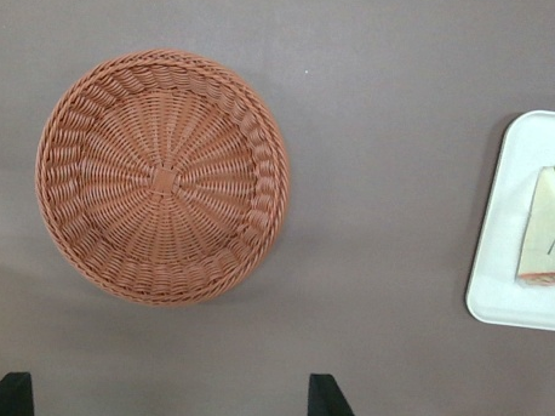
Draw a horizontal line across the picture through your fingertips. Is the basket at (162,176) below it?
No
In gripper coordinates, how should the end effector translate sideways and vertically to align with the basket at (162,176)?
Left by 4.2 centimetres / up by 4.9 centimetres
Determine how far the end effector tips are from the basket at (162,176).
Approx. 43.4 centimetres
